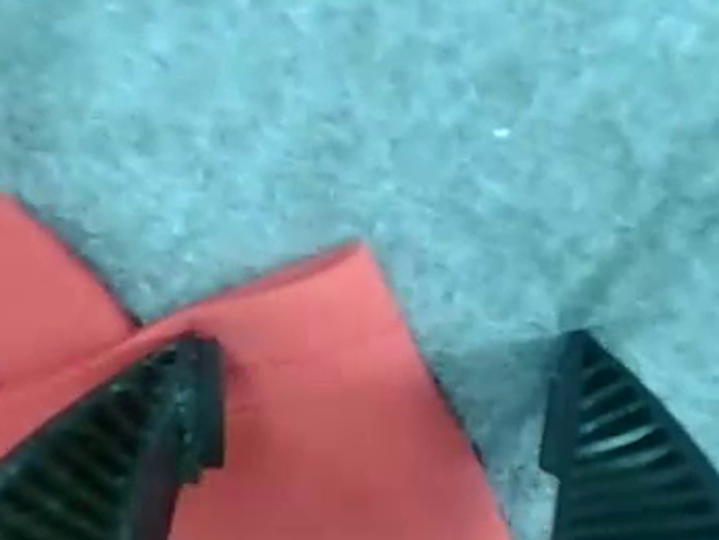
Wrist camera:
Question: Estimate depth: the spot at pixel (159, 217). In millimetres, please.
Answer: 112 millimetres.

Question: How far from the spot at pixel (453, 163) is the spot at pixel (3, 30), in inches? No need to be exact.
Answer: 2 inches.

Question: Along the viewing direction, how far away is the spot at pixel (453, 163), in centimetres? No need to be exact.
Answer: 11 centimetres.

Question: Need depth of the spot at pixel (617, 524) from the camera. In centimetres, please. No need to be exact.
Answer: 10 centimetres.

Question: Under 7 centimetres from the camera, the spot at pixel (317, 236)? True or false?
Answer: False.

